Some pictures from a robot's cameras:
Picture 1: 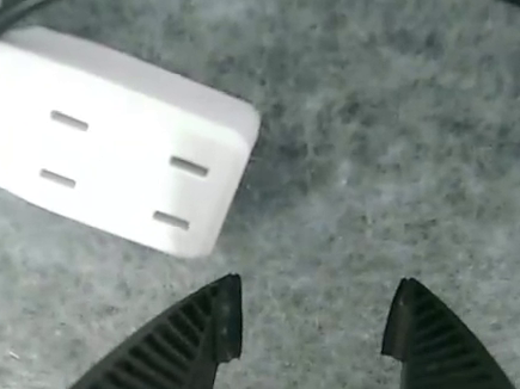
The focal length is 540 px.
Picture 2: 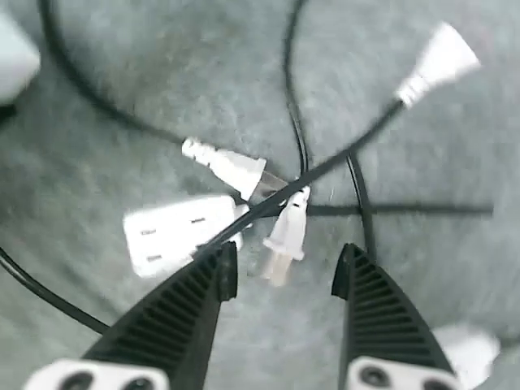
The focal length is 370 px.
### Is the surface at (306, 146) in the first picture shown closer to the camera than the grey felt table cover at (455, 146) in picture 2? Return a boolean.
True

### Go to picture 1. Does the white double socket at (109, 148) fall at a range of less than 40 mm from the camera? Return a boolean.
False

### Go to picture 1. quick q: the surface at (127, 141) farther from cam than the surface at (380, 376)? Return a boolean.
False

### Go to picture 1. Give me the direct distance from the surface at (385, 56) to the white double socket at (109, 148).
~56 mm

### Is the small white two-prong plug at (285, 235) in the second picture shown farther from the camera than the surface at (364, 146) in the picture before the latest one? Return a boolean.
True

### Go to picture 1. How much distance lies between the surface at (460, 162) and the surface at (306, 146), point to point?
~34 mm

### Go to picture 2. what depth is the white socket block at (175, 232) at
~165 mm

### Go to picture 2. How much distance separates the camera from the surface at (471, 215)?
~207 mm

